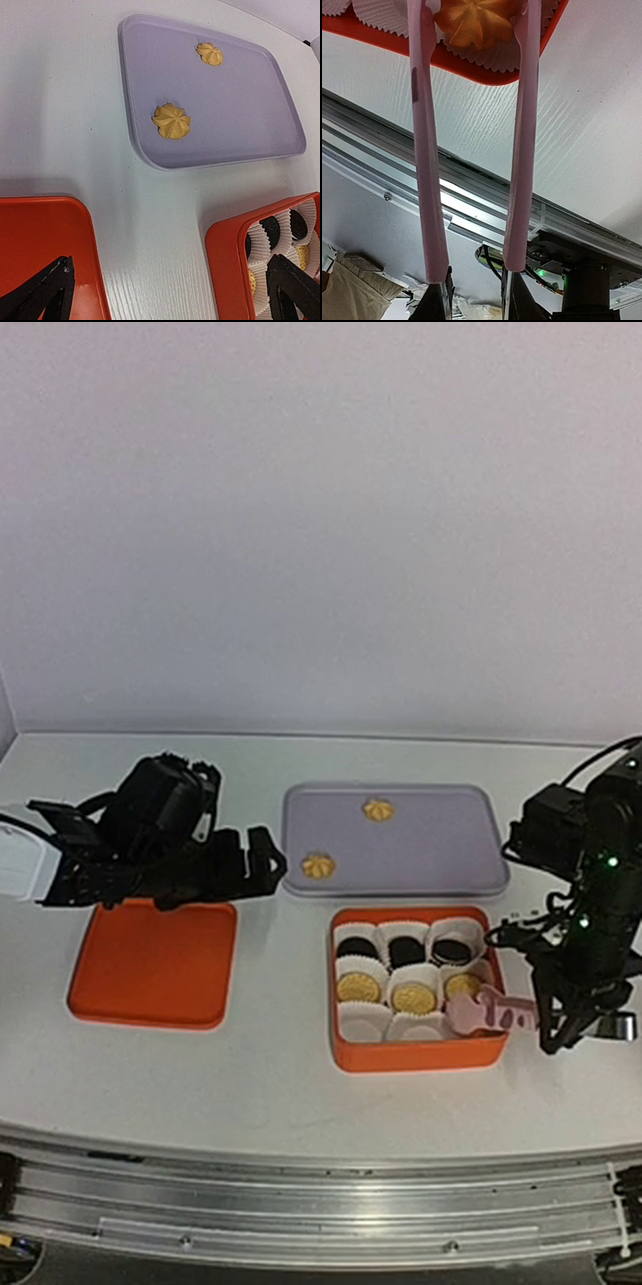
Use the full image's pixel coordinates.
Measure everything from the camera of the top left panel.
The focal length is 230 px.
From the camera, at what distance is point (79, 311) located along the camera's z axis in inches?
6.39

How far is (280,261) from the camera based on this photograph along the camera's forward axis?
3.19 inches

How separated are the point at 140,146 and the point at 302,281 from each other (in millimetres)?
191

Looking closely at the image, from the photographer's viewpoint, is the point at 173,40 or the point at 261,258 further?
the point at 173,40

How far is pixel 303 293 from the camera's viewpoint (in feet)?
0.197

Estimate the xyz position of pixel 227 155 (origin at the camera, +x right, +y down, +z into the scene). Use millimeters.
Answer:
(84, -6, 273)

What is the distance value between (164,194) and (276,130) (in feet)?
0.726

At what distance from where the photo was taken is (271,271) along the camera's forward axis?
8.8cm

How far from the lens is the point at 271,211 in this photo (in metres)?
0.213

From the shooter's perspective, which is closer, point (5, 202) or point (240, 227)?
point (5, 202)

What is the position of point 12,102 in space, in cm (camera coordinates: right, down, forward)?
(-14.9, -5.7, 19.0)

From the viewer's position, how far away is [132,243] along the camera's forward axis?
203mm

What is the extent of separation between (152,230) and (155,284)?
0.055 metres

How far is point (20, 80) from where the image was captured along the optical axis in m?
0.198

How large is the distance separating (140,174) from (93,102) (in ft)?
0.293

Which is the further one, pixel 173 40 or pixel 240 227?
pixel 173 40

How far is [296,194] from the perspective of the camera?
0.313 meters
